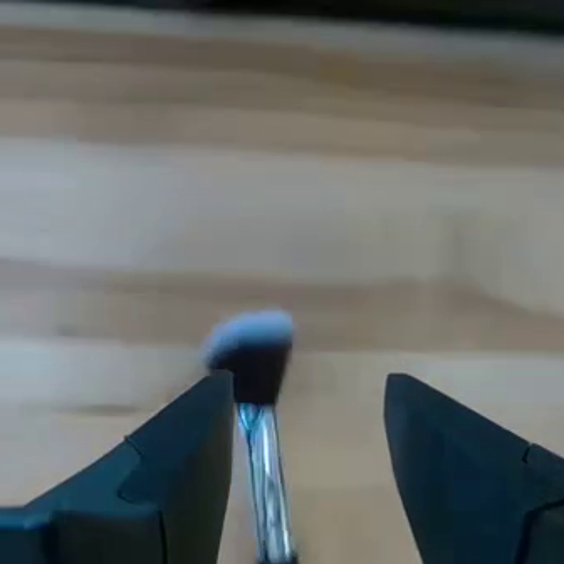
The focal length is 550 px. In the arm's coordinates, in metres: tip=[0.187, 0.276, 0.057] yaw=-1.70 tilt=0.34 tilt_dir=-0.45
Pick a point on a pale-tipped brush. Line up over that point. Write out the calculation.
Pale-tipped brush: pixel (259, 420)
Going straight down, the gripper lands at: (285, 369)
Gap right in the image ≈ -0.008 m
Gap up in the image ≈ -0.014 m
Image right, in the arm's axes = (cos(yaw), sin(yaw)) = (cos(-1.70), sin(-1.70)) = (-0.129, -0.992)
Image up, in the arm's axes = (-sin(yaw), cos(yaw)) = (0.992, -0.129)
Move = gap right × image right + gap up × image up = -0.008 × (-0.129, -0.992) + (-0.014) × (0.992, -0.129) = (-0.013, 0.010) m
Goal = tip + move = (0.187, 0.276) + (-0.013, 0.010) = (0.174, 0.286) m
Length of the move = √((-0.013)² + 0.010²) = 0.016 m
Lined up before the move (within 0.02 m)? 0.016 < 0.02, so yes
